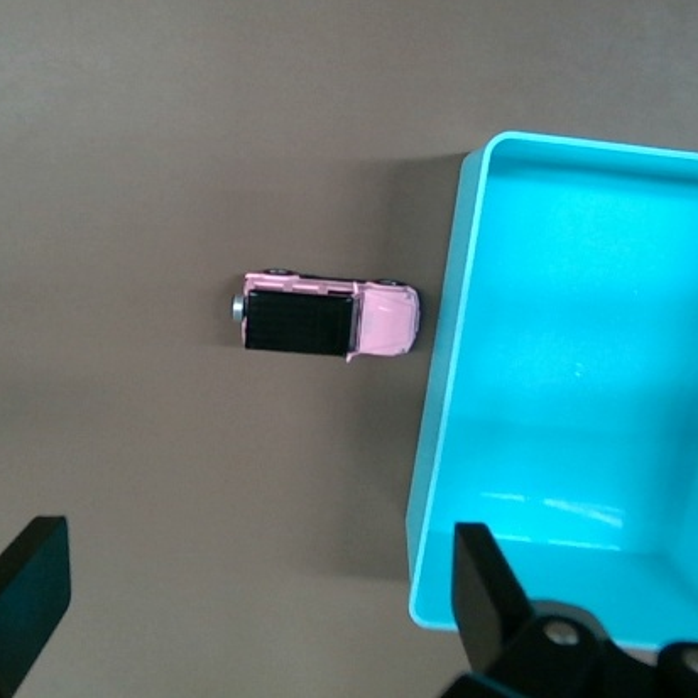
(1) How deep is the pink jeep toy relative to the fingertips, in the gripper's pointing direction, in centimeters? Use a full sentence.
Solution: For the fingertips to be even with the pink jeep toy, the arm must advance 28.7 cm.
